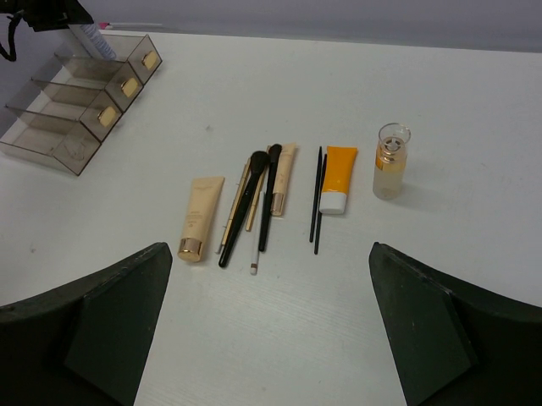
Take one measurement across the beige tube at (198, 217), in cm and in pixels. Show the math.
Physical size ≈ 3.7 cm
Opposite edges: (186, 214), (212, 221)
Size in the image = √((212 − 186)² + (221 − 214)²) = 27 px
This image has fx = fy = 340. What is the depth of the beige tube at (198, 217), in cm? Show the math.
Distance from the camera = focal length × physical size / size in the image = 340 × 3.7 / 27 = 46.6 cm
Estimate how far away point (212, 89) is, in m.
0.646
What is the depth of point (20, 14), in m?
0.543
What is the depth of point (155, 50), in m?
0.696
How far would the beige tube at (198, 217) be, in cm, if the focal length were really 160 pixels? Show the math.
Distance from the camera = focal length × physical size / size in the image = 160 × 3.7 / 27 = 21.9 cm
